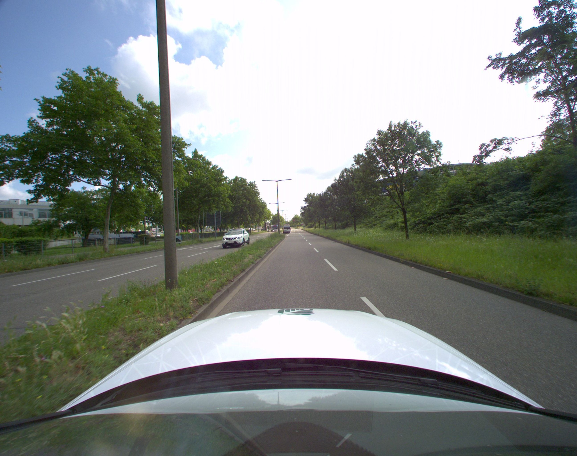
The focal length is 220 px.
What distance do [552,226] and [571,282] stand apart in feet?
26.5

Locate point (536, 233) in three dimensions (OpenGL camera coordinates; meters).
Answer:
(11.51, -0.30, -10.19)

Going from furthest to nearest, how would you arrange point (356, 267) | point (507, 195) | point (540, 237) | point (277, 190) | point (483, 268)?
point (277, 190)
point (507, 195)
point (540, 237)
point (356, 267)
point (483, 268)

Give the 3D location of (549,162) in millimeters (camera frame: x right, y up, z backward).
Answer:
(14135, 3459, -11858)

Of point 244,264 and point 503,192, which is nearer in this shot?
point 244,264

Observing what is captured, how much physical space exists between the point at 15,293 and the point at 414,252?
44.4ft

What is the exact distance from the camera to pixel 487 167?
17819 mm

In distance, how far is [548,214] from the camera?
9987 mm

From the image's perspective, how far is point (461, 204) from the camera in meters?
18.0

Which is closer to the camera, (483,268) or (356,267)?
(483,268)

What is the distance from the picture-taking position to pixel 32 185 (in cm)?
1438

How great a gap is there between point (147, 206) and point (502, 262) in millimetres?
25583

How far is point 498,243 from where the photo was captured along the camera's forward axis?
9.03m

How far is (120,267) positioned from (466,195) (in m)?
25.3

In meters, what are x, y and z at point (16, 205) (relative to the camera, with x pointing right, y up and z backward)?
(-74.54, 5.75, -58.34)

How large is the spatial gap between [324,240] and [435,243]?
14808 millimetres

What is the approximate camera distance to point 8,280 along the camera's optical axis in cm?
838

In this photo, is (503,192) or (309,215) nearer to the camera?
(503,192)

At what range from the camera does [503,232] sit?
11.8 metres

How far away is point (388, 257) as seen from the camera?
10452 millimetres

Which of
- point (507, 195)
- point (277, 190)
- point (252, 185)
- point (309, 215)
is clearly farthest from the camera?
point (309, 215)

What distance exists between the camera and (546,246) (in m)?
7.73

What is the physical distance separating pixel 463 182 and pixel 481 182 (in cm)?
494
